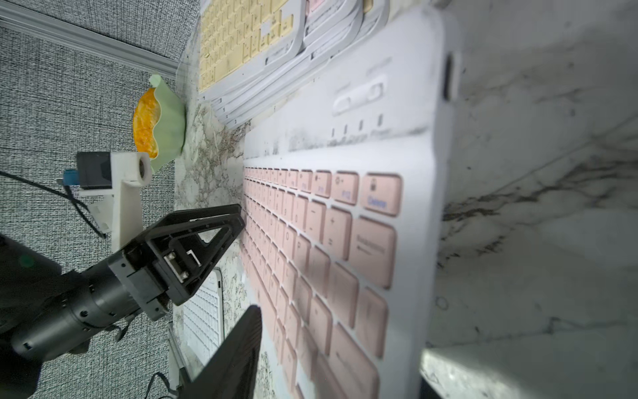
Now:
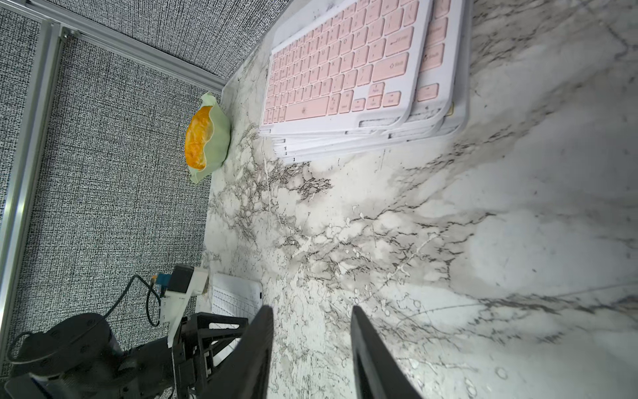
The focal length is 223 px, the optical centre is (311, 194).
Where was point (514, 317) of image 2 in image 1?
[451, 232]
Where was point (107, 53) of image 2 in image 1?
[35, 40]
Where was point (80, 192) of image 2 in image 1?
[23, 198]
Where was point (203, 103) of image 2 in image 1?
[152, 86]
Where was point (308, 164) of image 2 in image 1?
[249, 123]
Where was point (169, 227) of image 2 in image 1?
hidden
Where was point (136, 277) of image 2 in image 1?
hidden
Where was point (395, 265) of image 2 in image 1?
hidden
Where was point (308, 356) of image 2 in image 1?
hidden
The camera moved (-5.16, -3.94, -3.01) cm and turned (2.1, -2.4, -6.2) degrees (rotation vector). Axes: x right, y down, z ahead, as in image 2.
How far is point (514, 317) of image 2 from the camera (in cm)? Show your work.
Same point in image 1: (451, 232)
Lens distortion: small, but non-square pixels can throw off triangulation
Depth by eye ~ 12.9 cm
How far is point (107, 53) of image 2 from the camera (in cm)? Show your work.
Same point in image 1: (35, 40)
Lens distortion: small, but non-square pixels can throw off triangulation
Depth by eye ~ 62.0 cm
